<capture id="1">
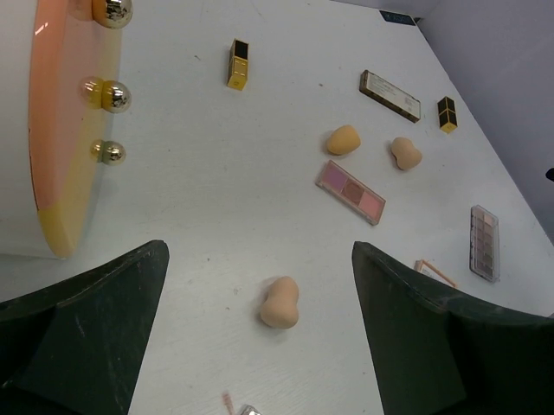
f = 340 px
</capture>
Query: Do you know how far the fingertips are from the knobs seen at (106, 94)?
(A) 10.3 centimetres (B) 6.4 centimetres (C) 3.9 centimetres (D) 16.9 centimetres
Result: D
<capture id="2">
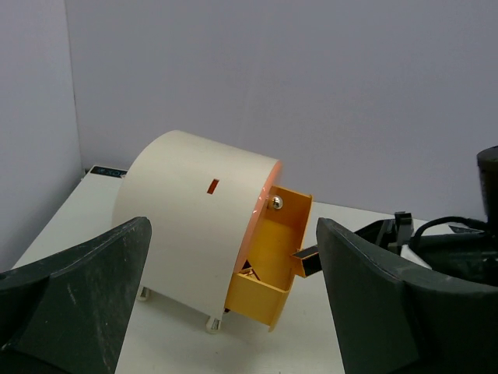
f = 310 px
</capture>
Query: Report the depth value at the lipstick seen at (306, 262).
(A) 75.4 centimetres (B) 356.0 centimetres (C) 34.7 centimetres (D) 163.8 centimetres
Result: C
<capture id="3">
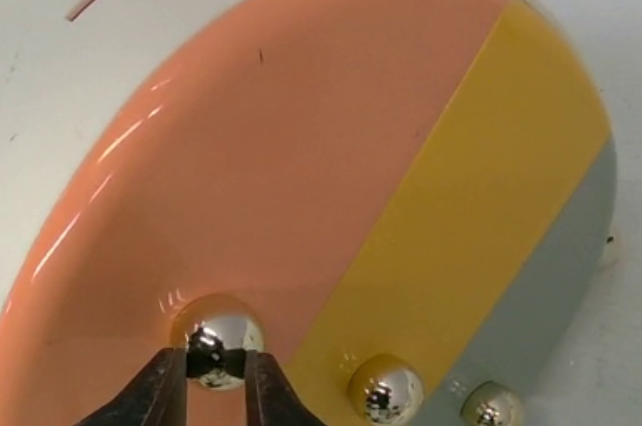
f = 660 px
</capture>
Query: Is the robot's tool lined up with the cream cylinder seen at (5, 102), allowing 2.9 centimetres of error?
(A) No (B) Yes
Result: A
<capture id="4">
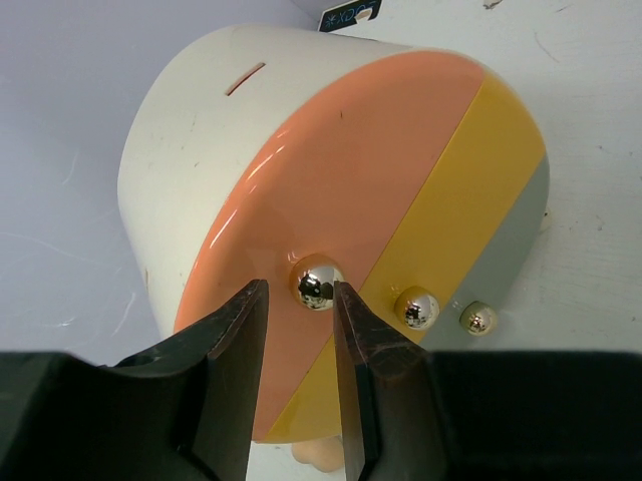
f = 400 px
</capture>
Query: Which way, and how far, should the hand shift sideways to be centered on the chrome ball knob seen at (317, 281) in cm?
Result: 0.7 centimetres right
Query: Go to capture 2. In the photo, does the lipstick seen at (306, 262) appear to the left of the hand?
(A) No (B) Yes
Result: A
